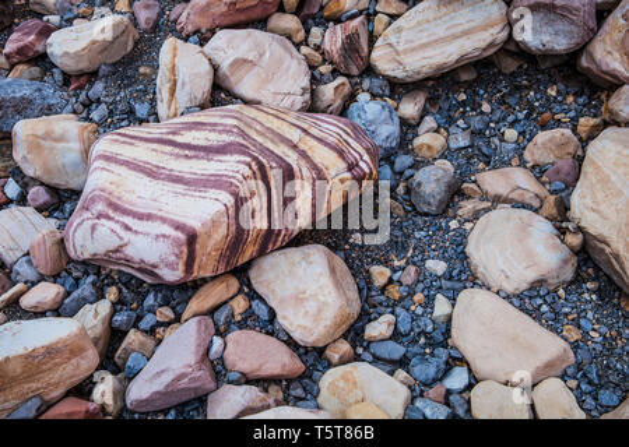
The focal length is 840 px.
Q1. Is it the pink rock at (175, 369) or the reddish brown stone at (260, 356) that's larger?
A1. The pink rock

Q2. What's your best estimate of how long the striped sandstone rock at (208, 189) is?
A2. About 0.353 m

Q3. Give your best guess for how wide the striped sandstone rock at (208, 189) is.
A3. About 0.174 m

